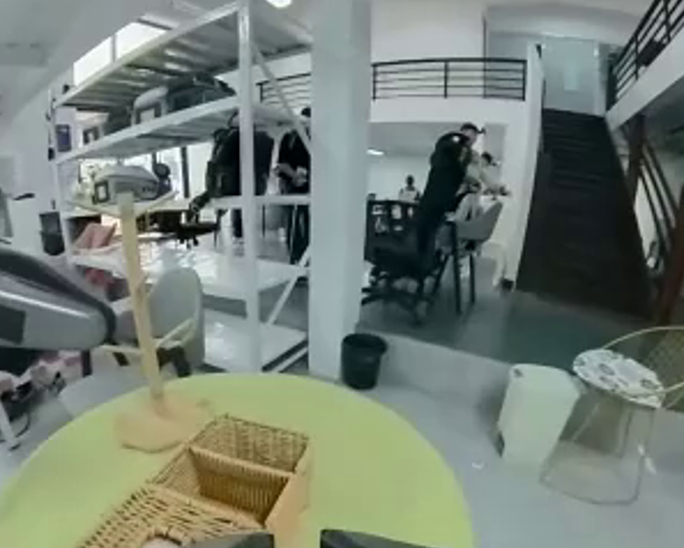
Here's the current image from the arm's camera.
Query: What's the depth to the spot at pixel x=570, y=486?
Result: 122.0 centimetres, roughly.
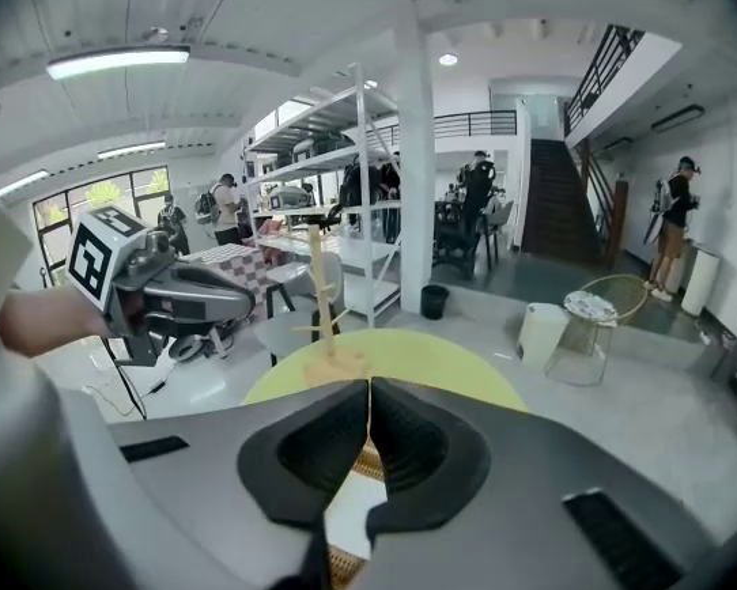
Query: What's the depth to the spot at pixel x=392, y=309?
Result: 211.9 centimetres, roughly.
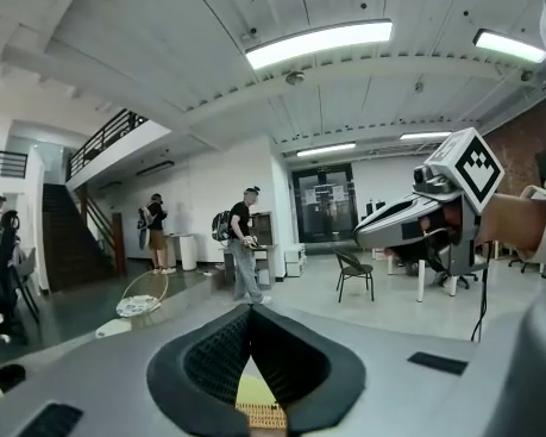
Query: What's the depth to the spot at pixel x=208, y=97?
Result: 205.8 centimetres, roughly.
